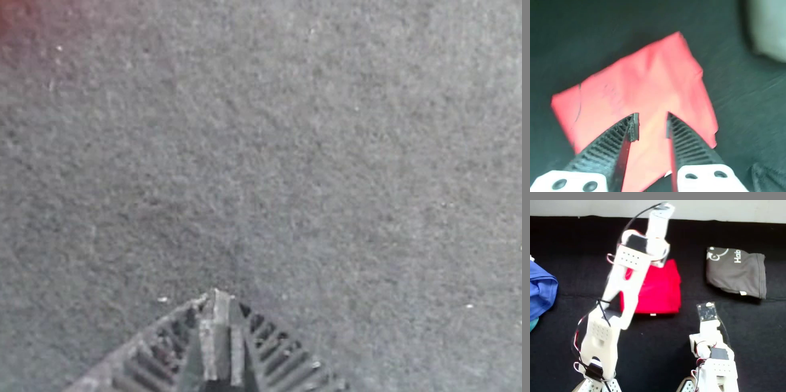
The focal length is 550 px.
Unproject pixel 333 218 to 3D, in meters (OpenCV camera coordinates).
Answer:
(0.017, 0.005, 0.125)

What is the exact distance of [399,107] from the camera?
128 mm

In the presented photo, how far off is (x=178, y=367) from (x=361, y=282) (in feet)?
0.158

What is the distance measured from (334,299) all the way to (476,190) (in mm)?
41

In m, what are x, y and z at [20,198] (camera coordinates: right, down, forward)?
(-0.053, 0.001, 0.120)

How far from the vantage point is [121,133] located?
0.400 ft

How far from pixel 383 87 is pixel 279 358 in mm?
66

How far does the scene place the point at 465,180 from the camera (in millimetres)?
128

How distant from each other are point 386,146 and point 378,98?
1.1 centimetres

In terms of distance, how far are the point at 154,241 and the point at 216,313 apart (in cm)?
2.2

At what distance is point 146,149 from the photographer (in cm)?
12.2

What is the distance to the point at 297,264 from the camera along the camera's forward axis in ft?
0.410

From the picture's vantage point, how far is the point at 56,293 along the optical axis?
0.119 m

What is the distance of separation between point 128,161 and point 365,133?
54 millimetres

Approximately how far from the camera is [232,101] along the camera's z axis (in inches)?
4.91

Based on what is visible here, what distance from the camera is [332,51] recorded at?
12.7cm

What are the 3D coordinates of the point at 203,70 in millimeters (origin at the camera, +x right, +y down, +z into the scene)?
(-13, -28, 124)

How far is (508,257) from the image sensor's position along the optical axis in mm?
129
